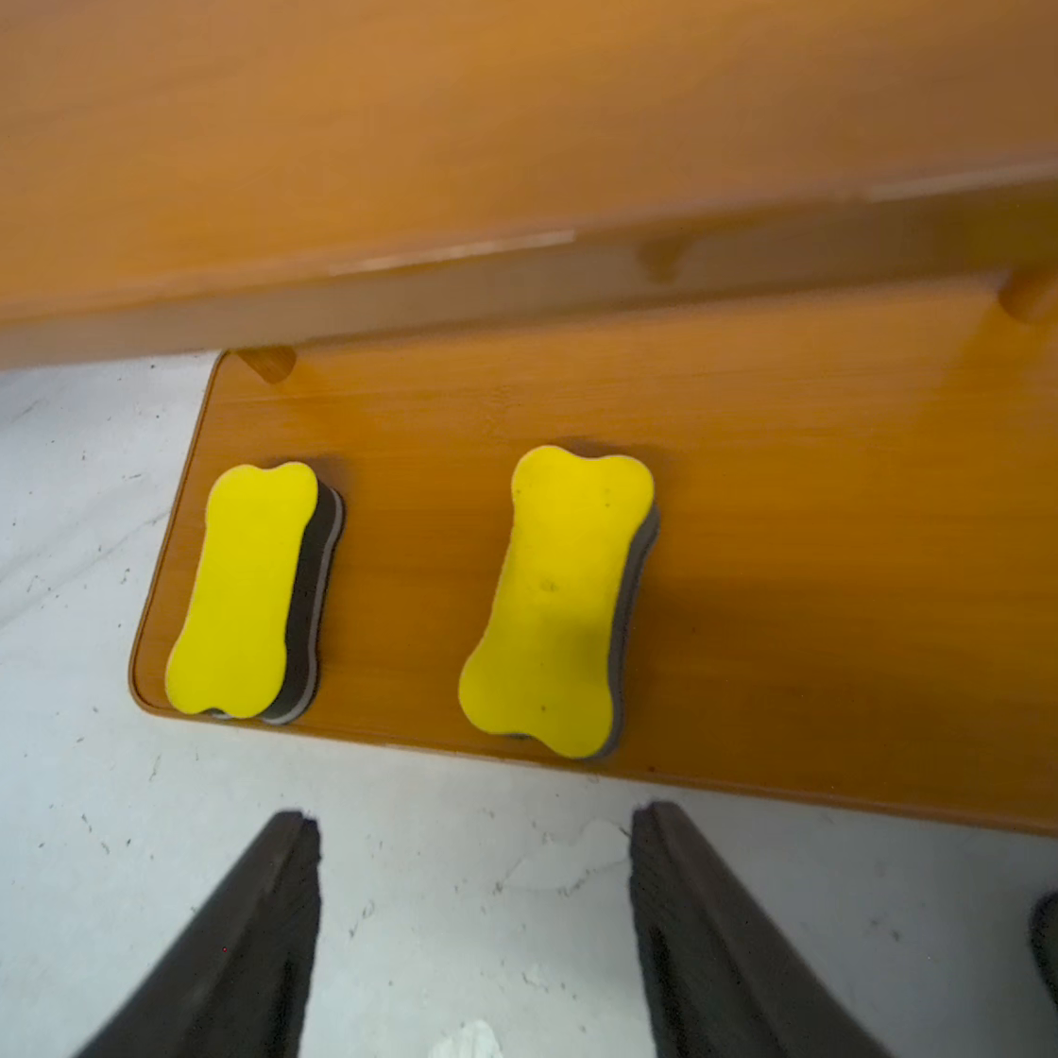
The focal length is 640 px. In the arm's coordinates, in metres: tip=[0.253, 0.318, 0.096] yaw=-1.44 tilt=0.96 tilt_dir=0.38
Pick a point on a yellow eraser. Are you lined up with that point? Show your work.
Yellow eraser: at (539, 674)
Where the gripper would land, going straight down: (576, 829)
Error right in the picture ≈ -0.001 m
Error up in the picture ≈ 0.031 m
Picture right, in the arm's axes = (cos(yaw), sin(yaw)) = (cos(-1.44), sin(-1.44)) = (0.130, -0.991)
Picture up, in the arm's axes = (-sin(yaw), cos(yaw)) = (0.991, 0.130)
Move = error right × picture right + error up × picture up = -0.001 × (0.130, -0.991) + 0.031 × (0.991, 0.130) = (0.031, 0.005) m
New position = tip + move = (0.253, 0.318) + (0.031, 0.005) = (0.284, 0.323) m
Distance to move = √(0.031² + 0.005²) = 0.031 m
Lined up (within 0.02 m)? 0.031 ≥ 0.02, so no
